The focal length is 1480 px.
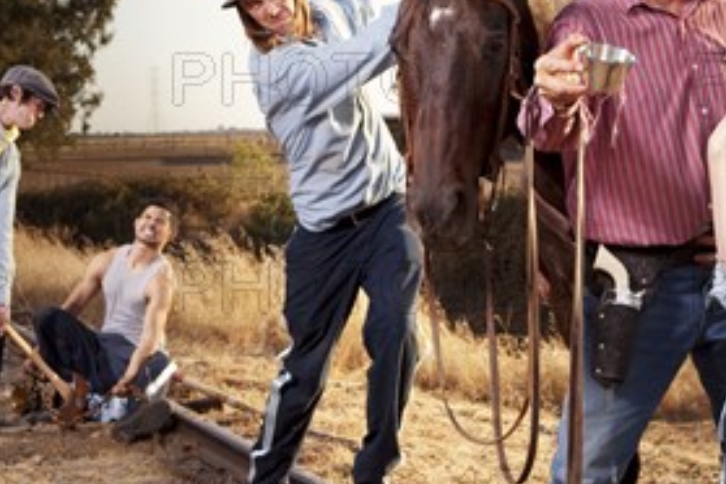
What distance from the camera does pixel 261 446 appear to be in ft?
22.5

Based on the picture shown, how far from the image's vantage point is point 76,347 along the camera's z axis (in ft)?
33.2

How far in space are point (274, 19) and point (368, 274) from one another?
4.00ft

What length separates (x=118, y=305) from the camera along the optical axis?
33.1ft

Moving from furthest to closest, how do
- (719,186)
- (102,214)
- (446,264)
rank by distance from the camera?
(102,214) > (446,264) > (719,186)

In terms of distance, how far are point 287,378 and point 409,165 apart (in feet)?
7.48

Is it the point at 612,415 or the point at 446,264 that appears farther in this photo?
the point at 446,264

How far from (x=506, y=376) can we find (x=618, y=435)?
788cm

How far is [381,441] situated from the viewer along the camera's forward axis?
21.6ft

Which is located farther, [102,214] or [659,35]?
[102,214]

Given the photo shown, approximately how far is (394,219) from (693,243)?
96.7 inches

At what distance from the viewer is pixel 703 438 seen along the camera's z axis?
10761 millimetres

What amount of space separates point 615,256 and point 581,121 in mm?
565

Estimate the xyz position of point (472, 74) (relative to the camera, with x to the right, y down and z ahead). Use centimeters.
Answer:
(34, -52, 452)

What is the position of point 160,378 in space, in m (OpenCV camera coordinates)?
(-1.34, 0.90, 9.88)

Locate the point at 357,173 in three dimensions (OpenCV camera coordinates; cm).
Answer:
(-2, -30, 645)

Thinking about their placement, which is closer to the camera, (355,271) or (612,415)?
(612,415)

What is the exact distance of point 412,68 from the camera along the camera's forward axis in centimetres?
461

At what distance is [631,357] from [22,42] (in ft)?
112

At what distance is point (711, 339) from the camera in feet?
14.1

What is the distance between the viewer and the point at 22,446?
30.8 feet

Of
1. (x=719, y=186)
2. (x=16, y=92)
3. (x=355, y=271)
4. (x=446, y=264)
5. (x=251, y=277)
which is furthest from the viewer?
(x=446, y=264)

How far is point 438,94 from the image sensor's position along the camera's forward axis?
4526 millimetres
